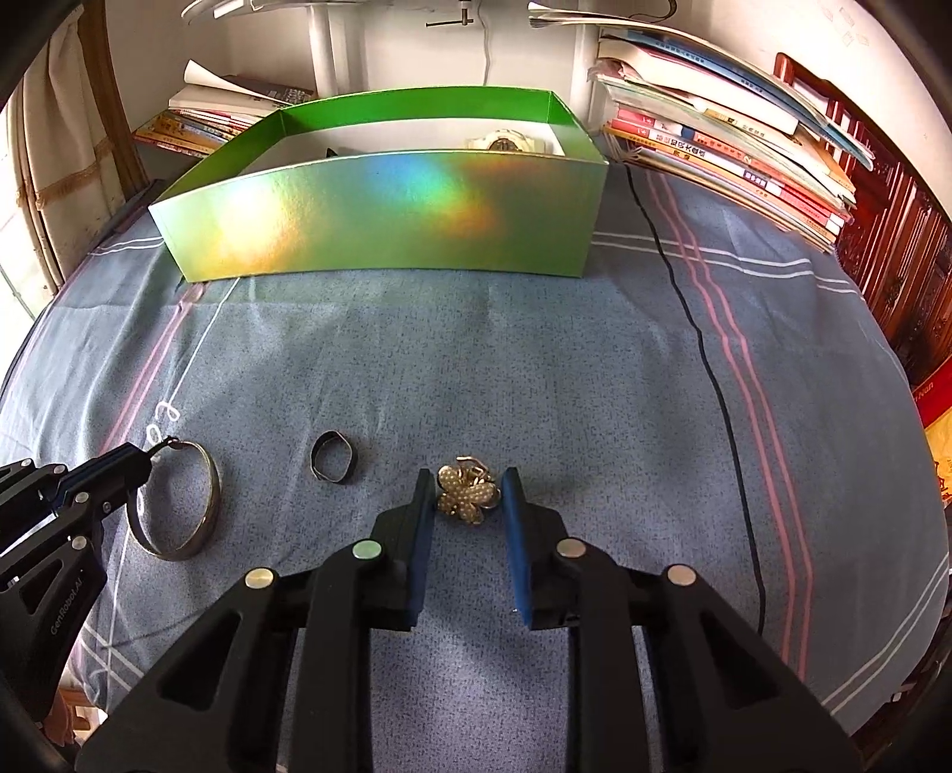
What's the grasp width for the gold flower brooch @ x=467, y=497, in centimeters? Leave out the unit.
2.2

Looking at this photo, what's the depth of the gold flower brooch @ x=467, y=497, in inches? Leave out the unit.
4.6

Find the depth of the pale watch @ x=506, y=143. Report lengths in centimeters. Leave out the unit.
24.3

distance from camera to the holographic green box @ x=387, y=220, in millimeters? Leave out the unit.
170

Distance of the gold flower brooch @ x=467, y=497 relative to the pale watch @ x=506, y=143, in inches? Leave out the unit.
10.3

